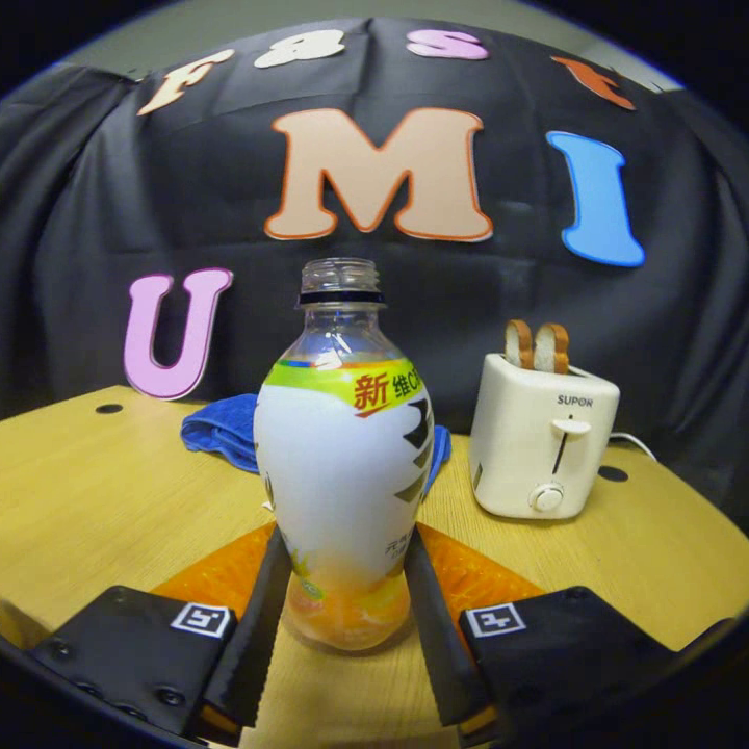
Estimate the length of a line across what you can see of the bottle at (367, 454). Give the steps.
Real size ≈ 5.4 cm
Edges: (257, 454), (431, 454)
Apparent size = 431 − 257 = 174 px
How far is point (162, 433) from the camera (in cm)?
48.6
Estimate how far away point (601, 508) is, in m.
0.308
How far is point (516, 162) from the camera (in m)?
0.419
